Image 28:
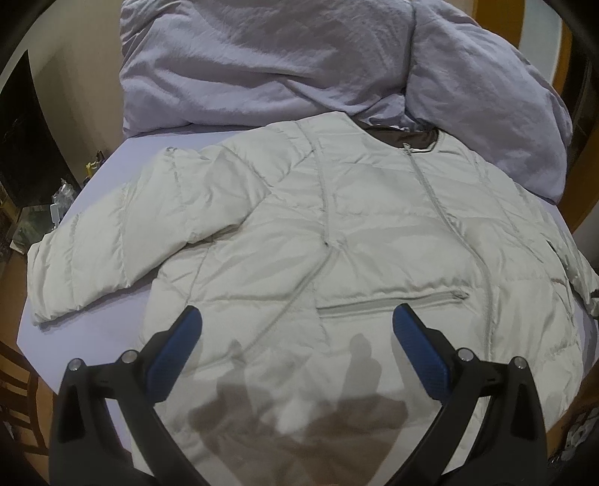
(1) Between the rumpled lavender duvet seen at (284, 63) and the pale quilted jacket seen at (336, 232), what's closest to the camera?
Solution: the pale quilted jacket
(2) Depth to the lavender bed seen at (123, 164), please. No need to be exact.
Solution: 13 inches
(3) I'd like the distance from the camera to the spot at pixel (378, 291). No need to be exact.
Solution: 6 inches
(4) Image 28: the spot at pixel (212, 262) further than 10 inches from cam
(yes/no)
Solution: no
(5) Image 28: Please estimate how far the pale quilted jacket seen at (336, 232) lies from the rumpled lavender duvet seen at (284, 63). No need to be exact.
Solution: 13 inches
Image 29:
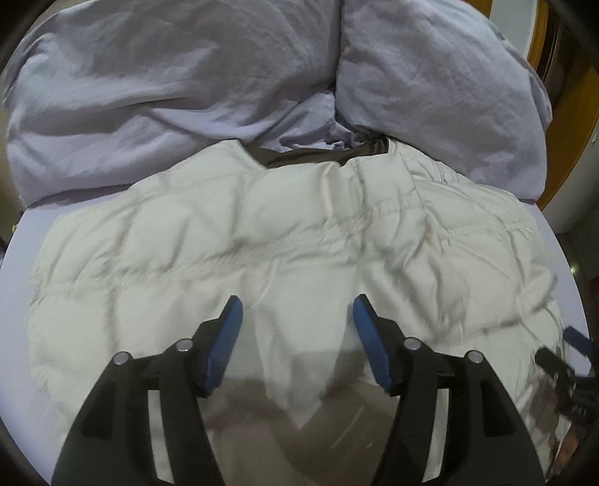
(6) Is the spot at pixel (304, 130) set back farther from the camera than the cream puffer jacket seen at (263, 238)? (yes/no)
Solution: yes
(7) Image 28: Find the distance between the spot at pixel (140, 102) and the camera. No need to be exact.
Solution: 13 inches
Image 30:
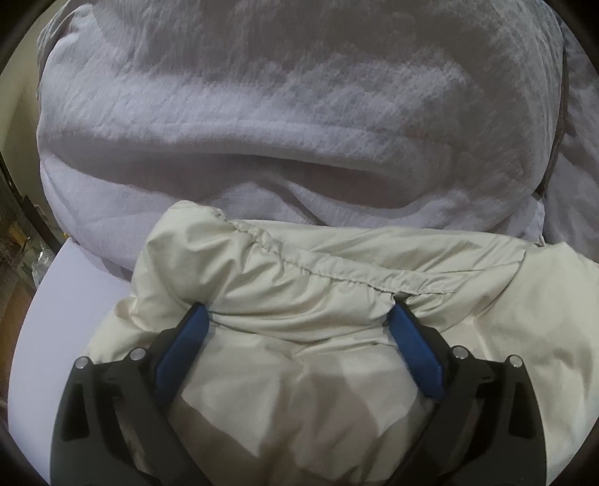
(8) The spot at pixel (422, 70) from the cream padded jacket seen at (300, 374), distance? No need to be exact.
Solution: 7 inches
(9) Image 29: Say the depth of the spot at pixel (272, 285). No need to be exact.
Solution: 5 inches
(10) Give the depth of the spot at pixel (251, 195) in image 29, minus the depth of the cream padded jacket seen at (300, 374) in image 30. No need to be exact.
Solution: 2 inches
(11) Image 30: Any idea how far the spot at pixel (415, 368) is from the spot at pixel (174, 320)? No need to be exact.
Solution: 5 inches
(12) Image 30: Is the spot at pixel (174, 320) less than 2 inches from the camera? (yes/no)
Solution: no
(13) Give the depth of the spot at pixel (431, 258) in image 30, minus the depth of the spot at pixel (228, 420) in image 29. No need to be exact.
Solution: 1 inch
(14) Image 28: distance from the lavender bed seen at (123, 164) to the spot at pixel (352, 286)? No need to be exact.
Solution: 18 inches
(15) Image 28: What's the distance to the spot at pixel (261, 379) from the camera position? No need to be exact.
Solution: 5 inches
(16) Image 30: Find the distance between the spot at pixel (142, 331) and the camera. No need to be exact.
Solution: 4 inches
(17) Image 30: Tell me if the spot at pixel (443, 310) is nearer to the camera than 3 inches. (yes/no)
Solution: no
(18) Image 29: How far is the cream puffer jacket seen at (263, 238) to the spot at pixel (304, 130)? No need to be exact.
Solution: 8 inches
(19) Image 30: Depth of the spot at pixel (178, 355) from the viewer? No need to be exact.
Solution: 3 inches
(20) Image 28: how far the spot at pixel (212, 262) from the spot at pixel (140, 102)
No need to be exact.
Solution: 17 inches
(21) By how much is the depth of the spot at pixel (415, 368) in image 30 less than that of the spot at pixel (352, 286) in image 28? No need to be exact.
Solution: 3 inches
